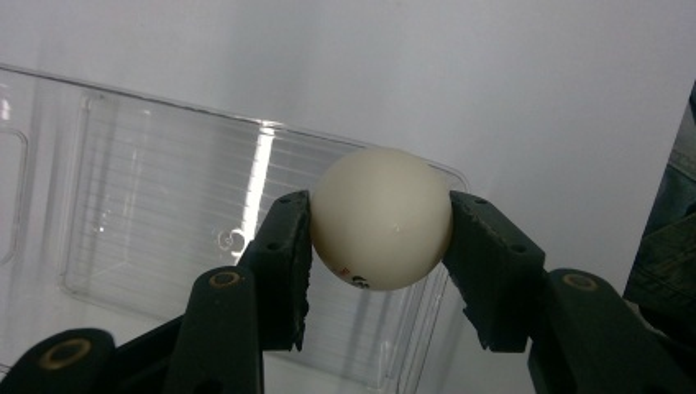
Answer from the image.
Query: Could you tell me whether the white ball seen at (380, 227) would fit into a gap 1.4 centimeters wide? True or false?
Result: false
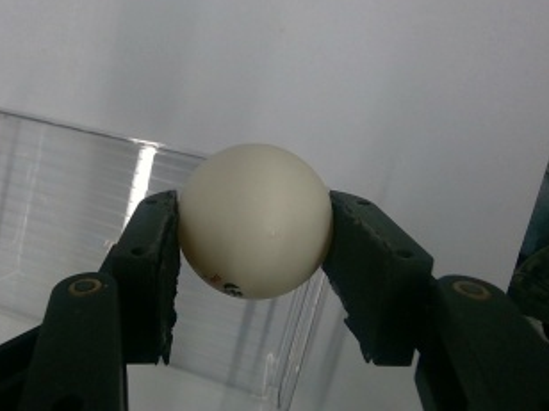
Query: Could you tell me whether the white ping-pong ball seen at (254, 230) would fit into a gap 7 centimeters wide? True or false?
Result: true
